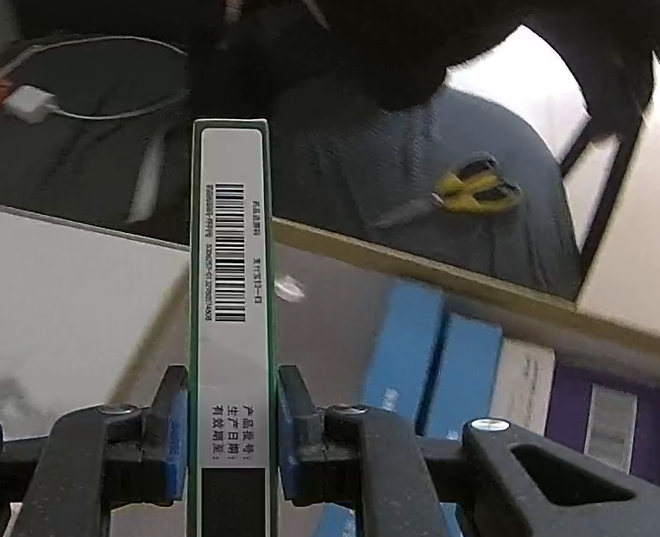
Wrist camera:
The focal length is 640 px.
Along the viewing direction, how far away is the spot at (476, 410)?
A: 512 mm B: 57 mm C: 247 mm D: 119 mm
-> C
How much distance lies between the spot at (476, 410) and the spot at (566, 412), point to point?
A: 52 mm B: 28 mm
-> A
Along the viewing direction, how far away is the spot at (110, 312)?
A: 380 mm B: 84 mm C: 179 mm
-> A
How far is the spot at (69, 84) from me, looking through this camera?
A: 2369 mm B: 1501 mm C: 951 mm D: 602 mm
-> C
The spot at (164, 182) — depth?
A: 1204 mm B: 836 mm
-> B
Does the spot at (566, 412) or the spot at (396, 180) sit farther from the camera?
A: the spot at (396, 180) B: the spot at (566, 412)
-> A
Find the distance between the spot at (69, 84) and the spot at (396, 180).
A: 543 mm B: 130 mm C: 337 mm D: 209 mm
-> A
